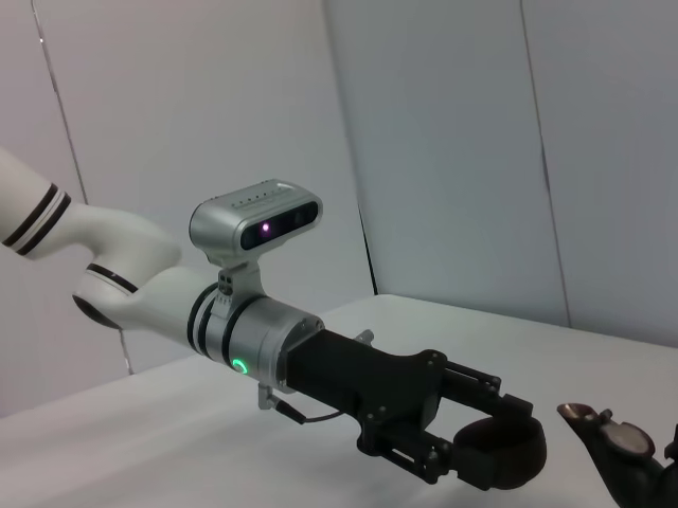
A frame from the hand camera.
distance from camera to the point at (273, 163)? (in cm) 96.6 centimeters
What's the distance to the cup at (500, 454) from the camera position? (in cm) 36.5 centimeters
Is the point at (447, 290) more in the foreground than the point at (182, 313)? no
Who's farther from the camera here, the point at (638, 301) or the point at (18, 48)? the point at (18, 48)
